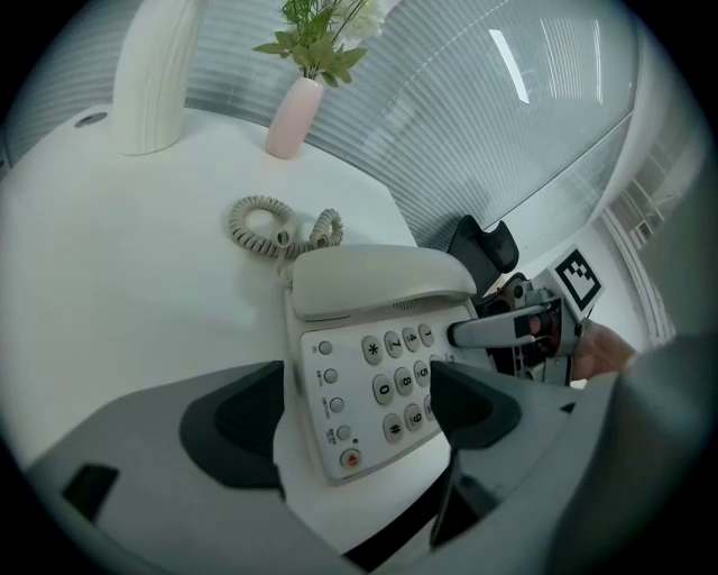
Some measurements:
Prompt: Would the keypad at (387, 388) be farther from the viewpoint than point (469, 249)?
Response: no

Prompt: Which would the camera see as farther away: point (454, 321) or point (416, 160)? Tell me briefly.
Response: Point (416, 160), I'd say.

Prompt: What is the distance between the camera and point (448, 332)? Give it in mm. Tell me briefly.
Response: Point (448, 332) sits about 152 mm away.

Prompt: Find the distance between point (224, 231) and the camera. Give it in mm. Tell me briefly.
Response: About 129 mm from the camera.

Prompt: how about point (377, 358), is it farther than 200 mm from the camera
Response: no

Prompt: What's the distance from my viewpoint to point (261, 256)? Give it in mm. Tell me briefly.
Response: Close to 143 mm.

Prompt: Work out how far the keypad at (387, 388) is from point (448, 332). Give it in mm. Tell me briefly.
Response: roughly 85 mm

